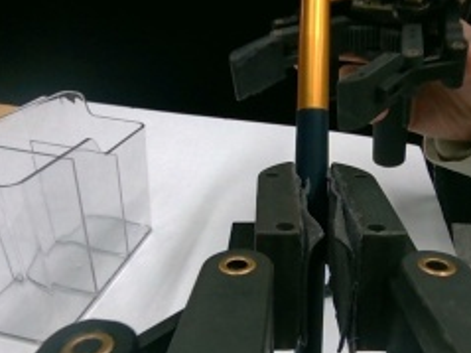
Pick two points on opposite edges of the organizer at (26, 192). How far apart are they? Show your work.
True span ≈ 12.0 cm
Edge pixels: (6, 118), (90, 305)
Span in pixels = sqrt((90 - 6)^2 + (305 - 118)^2) = 205 px
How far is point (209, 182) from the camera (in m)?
0.41
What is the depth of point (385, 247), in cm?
7.7
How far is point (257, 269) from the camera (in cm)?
7.3
